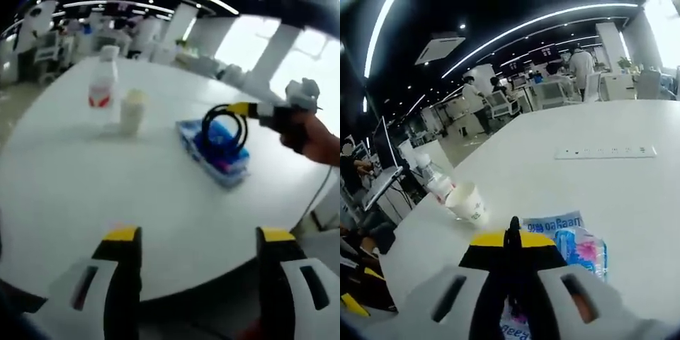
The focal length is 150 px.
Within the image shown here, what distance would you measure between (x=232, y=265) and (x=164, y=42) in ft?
15.047

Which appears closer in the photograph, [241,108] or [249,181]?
[241,108]

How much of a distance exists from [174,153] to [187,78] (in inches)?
29.22

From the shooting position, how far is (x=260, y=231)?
0.092 metres

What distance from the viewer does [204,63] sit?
51.44 inches

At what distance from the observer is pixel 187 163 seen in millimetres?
306

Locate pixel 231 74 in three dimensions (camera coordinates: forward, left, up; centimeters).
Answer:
(198.8, -96.5, 160.0)

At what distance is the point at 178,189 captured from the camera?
0.257 m

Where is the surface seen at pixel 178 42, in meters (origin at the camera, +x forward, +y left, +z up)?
(2.504, -0.043, 2.878)

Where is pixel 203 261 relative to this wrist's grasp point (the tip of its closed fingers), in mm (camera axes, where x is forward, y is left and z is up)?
(59, -23, -83)

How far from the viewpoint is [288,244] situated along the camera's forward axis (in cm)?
6.8

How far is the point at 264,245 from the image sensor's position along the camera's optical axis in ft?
0.248

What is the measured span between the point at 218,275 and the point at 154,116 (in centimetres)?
38.8

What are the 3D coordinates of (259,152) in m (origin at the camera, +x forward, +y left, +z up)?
(0.448, -0.301, 0.062)

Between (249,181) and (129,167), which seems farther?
(249,181)

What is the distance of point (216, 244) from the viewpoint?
0.204 metres

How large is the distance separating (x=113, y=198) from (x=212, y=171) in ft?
0.659

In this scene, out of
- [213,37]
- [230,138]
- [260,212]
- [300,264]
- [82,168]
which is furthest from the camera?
[213,37]

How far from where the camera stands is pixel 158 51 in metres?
2.233

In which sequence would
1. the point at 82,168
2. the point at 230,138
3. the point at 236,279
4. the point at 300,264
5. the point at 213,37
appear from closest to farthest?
the point at 300,264, the point at 236,279, the point at 82,168, the point at 230,138, the point at 213,37

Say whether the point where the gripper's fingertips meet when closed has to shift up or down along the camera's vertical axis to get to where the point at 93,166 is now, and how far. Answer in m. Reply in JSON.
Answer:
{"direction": "up", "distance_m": 0.052}

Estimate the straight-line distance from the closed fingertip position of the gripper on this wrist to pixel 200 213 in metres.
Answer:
0.118

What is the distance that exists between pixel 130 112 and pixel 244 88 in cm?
151.1

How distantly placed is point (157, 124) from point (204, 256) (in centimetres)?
30.7

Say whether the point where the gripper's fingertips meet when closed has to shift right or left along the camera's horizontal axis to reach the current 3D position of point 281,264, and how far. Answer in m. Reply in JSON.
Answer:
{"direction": "right", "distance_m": 0.039}

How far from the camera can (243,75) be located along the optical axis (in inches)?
78.72
